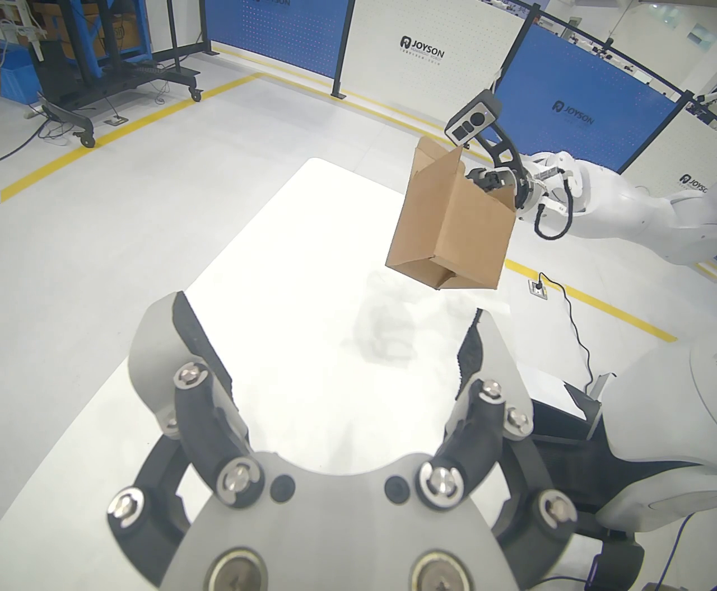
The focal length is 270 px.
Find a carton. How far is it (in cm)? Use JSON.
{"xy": [454, 223], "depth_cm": 22.2}
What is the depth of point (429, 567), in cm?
4.7
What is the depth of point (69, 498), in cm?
24.3
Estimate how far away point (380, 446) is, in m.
0.360
